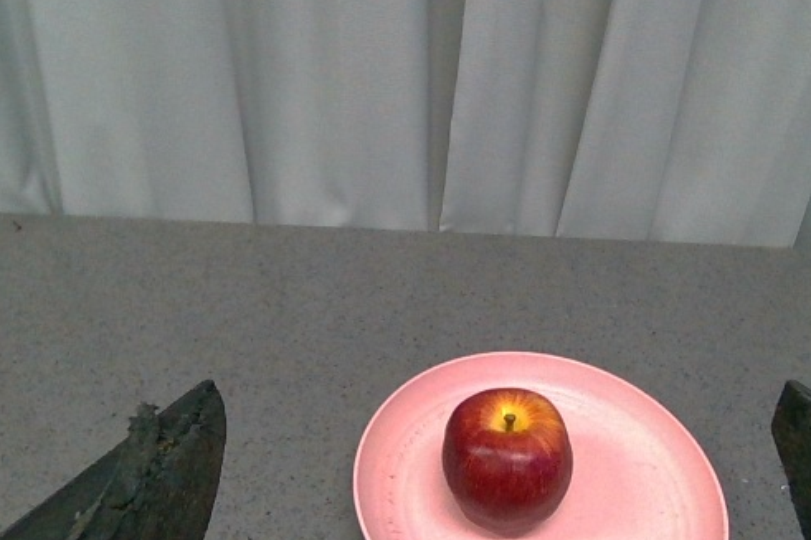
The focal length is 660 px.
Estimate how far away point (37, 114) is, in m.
0.669
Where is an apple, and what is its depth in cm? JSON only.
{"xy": [507, 450], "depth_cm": 36.5}
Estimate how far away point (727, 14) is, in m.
0.594
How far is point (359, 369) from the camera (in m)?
0.527
